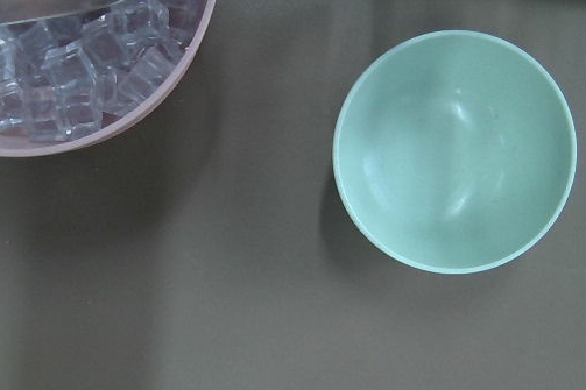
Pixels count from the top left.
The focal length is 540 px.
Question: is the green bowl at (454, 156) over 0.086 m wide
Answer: Yes.

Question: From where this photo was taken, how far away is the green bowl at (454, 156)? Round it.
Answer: 35 cm.

